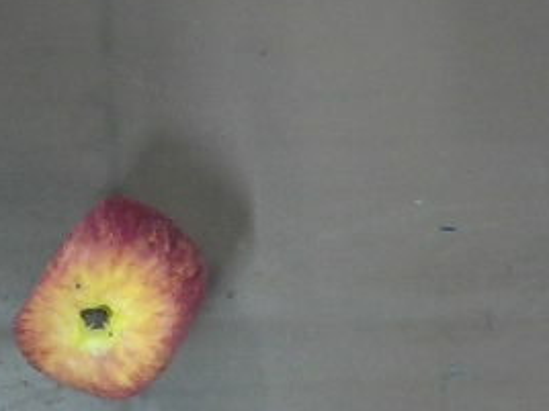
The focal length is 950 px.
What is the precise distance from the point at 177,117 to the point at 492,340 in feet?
0.52

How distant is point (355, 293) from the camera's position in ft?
1.28

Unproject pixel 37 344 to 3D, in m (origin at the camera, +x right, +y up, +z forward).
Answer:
(-0.082, -0.048, 0.335)

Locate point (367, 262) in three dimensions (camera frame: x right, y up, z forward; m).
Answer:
(0.038, -0.023, 0.389)

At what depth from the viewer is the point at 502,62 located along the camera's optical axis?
0.38 m

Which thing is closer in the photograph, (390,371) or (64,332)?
(64,332)

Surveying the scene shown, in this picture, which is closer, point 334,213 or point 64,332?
point 64,332

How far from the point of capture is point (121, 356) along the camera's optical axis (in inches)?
13.11

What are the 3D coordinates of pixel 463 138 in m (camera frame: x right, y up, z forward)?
(0.076, 0.027, 0.382)

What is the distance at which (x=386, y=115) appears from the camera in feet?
1.25

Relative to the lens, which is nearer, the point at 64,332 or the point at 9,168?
the point at 64,332

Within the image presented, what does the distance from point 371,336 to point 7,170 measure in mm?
163

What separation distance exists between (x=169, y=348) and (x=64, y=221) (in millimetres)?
81

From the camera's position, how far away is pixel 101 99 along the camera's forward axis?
380mm

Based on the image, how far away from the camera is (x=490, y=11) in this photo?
1.231 ft

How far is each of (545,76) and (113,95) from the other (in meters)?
0.17

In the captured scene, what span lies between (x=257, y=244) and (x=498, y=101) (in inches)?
4.47

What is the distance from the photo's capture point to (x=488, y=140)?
0.38 m

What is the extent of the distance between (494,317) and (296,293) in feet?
0.27

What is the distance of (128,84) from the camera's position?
1.244 feet

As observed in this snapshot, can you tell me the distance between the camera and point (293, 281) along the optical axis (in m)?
0.39
